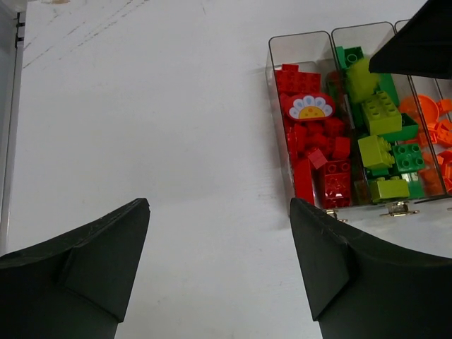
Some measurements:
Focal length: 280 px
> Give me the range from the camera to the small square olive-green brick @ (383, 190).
About 30.0 cm.
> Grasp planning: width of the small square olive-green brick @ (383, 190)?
About 2.1 cm.
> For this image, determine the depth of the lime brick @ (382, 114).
About 30.9 cm.
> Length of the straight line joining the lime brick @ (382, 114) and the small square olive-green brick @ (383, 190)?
About 8.5 cm.
